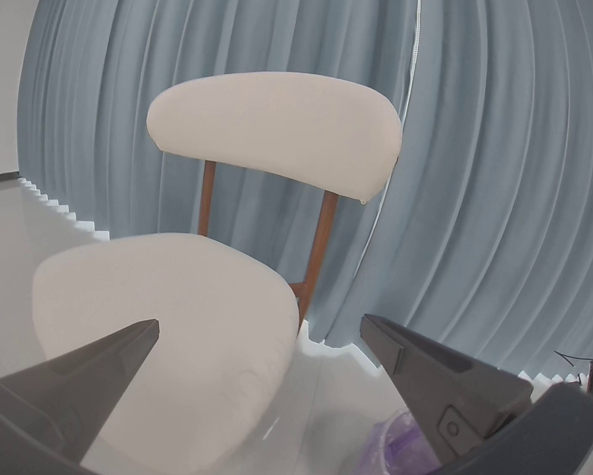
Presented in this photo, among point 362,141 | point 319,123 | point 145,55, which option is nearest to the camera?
point 362,141

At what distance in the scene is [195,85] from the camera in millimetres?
347

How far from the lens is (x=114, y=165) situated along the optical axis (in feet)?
2.546

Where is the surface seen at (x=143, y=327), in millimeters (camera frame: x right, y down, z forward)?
(-66, 42, 80)

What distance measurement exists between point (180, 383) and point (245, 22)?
0.906 m

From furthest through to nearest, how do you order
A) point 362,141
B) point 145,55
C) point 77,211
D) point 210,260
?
point 77,211 > point 145,55 > point 210,260 > point 362,141

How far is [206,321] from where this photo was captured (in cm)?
26.0

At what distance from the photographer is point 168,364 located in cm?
18.9

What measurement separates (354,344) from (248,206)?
680mm

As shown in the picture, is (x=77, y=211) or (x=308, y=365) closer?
(x=308, y=365)

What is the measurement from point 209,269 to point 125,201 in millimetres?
854

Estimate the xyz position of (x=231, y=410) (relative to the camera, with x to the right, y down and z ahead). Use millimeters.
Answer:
(-54, 166, 173)

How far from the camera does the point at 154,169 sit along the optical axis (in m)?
0.758

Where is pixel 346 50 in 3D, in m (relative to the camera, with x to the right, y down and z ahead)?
(0.161, -0.503, 0.475)

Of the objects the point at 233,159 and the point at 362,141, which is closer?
the point at 362,141

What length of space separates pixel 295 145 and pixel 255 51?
510 mm

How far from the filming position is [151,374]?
17.1 centimetres

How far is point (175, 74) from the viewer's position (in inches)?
22.58

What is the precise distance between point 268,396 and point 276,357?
48 mm

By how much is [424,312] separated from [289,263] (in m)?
0.536

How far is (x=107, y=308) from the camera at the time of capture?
0.210 meters

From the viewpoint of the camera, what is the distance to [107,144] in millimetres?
740

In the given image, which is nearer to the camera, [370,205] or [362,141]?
[362,141]
